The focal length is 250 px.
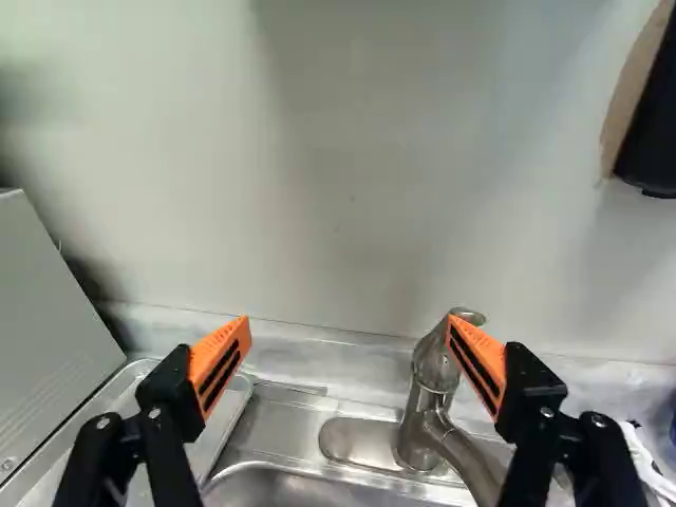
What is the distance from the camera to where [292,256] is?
34.4 centimetres

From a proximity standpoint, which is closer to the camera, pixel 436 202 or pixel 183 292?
pixel 436 202

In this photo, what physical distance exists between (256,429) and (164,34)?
0.479 meters

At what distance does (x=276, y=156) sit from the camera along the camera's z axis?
0.280m

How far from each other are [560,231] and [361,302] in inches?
9.70

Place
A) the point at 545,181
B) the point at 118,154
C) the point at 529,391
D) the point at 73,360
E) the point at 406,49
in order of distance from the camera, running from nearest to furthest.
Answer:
the point at 529,391 → the point at 406,49 → the point at 545,181 → the point at 118,154 → the point at 73,360

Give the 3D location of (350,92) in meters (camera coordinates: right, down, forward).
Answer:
(0.003, -0.163, 0.238)

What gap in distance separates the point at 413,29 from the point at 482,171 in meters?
0.139

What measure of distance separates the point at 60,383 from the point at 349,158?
0.481 m

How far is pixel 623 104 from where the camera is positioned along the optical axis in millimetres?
206

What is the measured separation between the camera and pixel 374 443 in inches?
13.17

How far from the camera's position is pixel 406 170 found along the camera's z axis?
0.265m

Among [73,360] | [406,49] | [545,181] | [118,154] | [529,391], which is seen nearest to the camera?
[529,391]

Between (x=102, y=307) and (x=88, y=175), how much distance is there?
242 millimetres

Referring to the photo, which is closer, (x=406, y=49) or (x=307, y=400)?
(x=406, y=49)

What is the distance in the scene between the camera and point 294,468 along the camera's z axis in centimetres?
31.8

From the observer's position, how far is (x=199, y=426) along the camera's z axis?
0.396ft

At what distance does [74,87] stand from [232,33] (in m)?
0.214

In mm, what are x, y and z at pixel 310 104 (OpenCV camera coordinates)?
(-37, -159, 248)

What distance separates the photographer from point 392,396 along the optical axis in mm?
396

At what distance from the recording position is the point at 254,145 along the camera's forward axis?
278 mm

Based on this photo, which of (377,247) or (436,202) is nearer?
(436,202)

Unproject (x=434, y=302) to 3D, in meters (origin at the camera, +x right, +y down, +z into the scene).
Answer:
(0.119, 0.052, 0.342)
